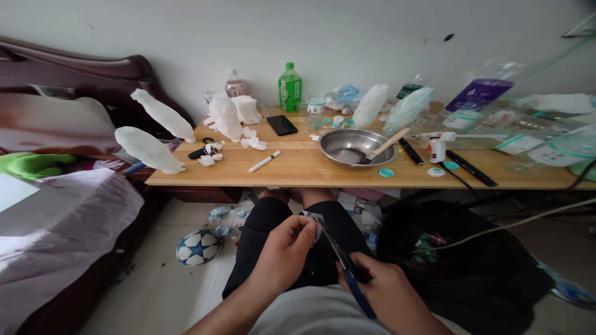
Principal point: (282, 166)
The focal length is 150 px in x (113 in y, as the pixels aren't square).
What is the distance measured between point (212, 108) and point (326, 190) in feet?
1.756

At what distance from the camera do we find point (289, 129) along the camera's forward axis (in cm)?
77.8

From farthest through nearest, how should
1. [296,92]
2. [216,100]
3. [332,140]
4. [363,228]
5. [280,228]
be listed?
[363,228]
[296,92]
[332,140]
[216,100]
[280,228]

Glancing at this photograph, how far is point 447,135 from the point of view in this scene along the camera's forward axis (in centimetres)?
36.6

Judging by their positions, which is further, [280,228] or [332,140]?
[332,140]

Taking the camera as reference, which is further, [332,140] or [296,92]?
[296,92]

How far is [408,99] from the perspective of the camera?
1.287ft

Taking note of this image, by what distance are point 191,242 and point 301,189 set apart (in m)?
0.649

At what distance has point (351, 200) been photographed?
1.049 meters

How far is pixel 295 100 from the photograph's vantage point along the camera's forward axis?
613mm

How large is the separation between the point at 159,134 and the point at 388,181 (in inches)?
46.81

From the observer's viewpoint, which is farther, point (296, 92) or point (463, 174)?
point (296, 92)

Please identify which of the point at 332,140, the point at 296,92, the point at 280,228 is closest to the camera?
the point at 280,228

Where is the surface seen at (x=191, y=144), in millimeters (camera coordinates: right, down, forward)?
(-322, -105, 520)

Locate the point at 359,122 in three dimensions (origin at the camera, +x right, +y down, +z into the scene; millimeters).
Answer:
(243, -187, 468)

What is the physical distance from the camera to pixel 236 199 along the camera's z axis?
100.3cm

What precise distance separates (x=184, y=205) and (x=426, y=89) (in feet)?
4.763

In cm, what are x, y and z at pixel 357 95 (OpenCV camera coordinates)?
(26.7, -34.1, 52.9)

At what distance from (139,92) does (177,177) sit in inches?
11.31

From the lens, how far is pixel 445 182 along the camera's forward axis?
36.7 cm

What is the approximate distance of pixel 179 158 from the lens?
0.468 metres

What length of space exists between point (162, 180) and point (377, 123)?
2.561 feet

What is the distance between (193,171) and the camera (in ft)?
1.404
